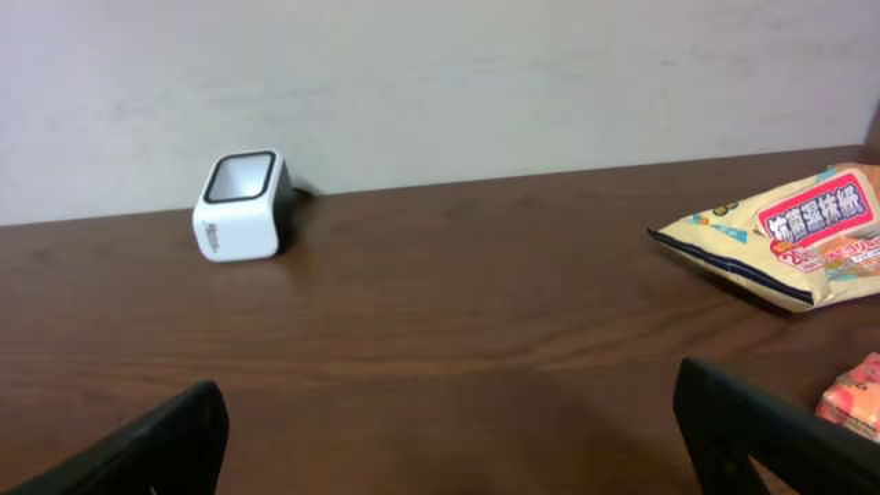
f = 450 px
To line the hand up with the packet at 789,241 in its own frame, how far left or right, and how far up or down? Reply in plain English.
Shift 28.4 cm to the right and 7.3 cm down.
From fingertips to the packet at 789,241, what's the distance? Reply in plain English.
Estimated at 38.9 cm.
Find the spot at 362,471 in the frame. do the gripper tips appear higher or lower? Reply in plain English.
The gripper tips are higher in the frame.
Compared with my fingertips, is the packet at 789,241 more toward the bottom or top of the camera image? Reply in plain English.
The packet at 789,241 is closer to the top edge than the fingertips.
